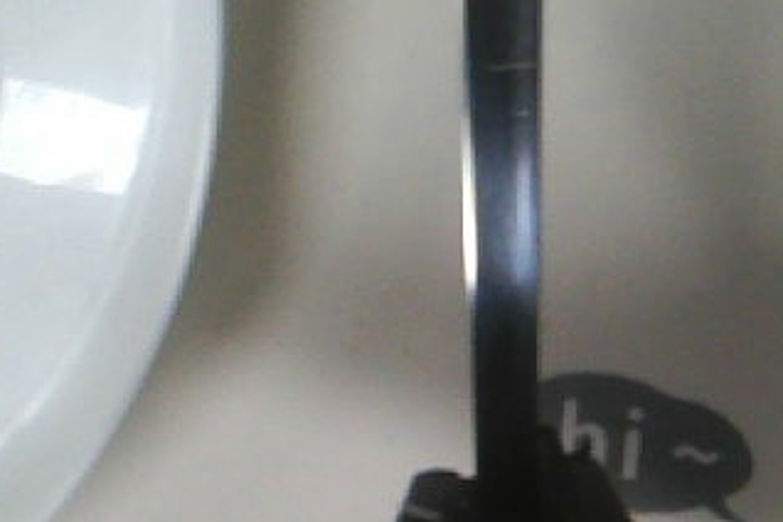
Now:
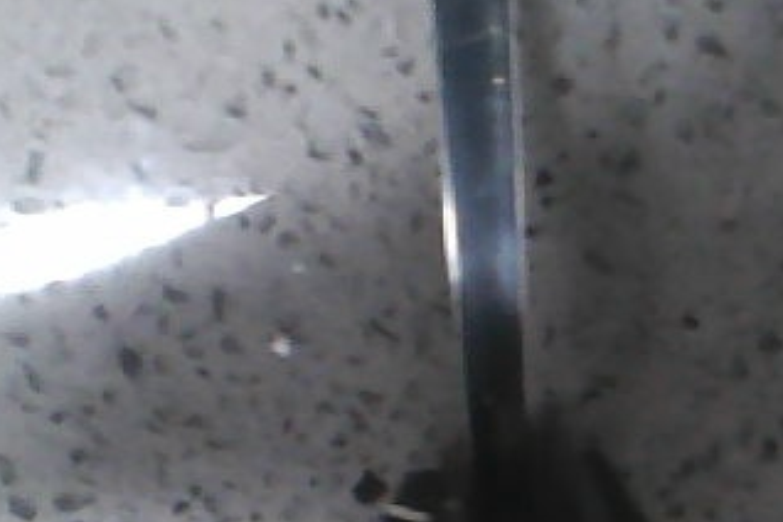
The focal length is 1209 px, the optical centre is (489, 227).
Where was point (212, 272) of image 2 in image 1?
out of view
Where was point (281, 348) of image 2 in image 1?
out of view
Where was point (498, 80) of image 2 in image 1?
moved
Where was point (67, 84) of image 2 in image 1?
out of view
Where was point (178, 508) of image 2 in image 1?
out of view
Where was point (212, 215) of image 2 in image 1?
out of view
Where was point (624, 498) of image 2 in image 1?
on the gripper
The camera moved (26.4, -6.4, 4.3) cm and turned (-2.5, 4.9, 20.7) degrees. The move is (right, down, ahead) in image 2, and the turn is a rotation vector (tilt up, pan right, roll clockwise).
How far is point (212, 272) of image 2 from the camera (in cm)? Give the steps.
Same point in image 1: out of view, so can't triangulate
Depth: about 11.7 cm
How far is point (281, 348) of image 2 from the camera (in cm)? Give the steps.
Same point in image 1: out of view, so can't triangulate
Depth: about 11.9 cm
